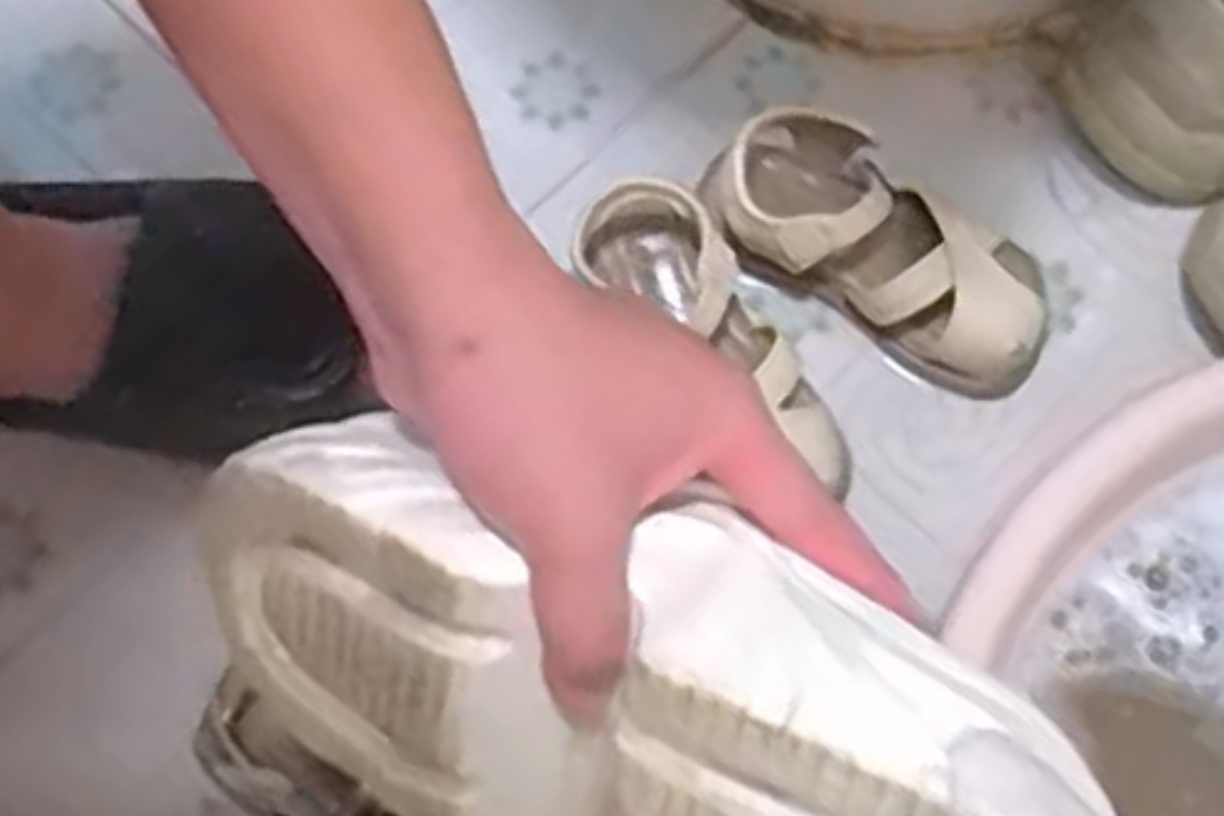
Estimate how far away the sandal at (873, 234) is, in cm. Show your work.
Edge pixels: (725, 148), (1040, 358)
Physical size ≈ 15.9 cm
Apparent size = √((1040 − 725)² + (358 − 148)²) = 379 px
Focal length ≈ 1500 px
Distance = focal length × physical size ÷ apparent size = 1500 × 15.9 ÷ 379 = 62.9 cm
